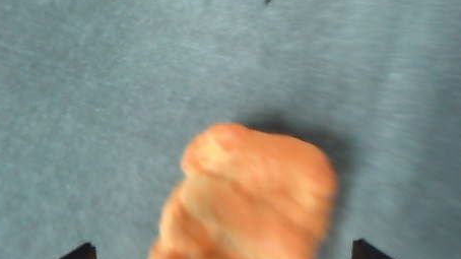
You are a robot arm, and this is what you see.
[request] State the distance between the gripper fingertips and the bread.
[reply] Approx. 0.028 m
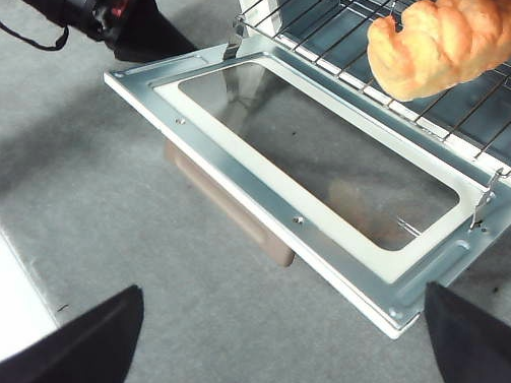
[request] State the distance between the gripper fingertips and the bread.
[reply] Approx. 0.234 m
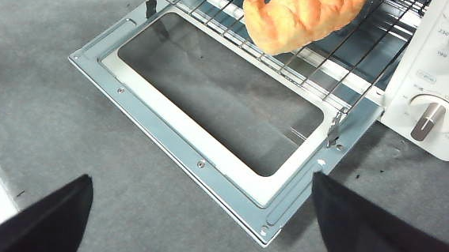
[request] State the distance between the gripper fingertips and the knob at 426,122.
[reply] Approx. 0.213 m
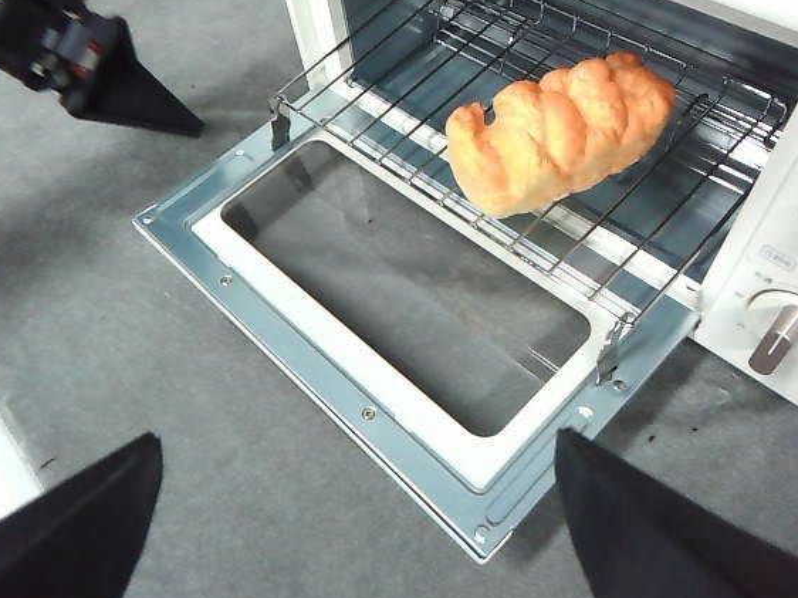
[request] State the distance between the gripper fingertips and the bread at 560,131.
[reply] Approx. 0.218 m
